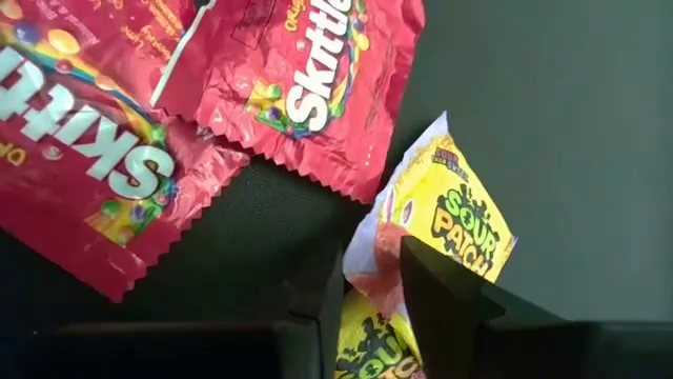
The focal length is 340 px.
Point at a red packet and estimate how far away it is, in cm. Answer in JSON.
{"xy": [113, 175], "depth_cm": 8.1}
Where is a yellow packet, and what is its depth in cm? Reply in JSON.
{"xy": [374, 356], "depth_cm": 11.2}
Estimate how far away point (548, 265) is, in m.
0.183
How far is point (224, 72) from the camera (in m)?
0.091
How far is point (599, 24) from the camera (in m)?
0.215
